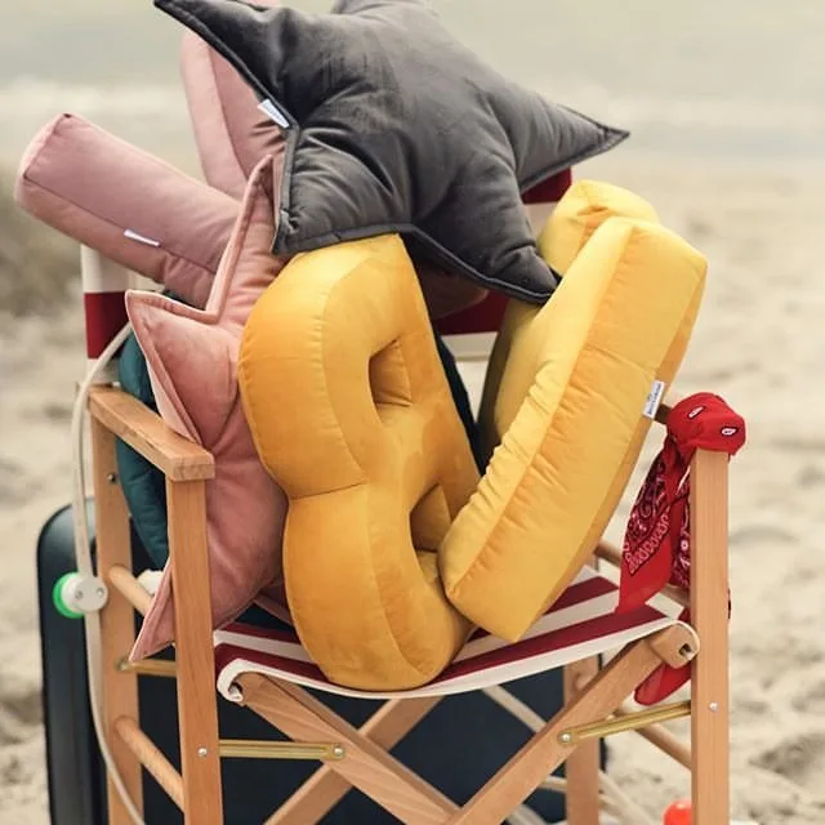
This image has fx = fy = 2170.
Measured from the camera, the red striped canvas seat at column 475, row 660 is 2.0 m away.
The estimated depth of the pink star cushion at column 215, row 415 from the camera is 2.0 m.
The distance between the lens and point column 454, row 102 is 2.1 m.
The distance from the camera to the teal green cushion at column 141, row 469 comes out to 2.2 m.
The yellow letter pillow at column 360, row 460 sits 1.9 m from the camera.
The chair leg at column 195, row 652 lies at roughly 1.9 m from the camera.
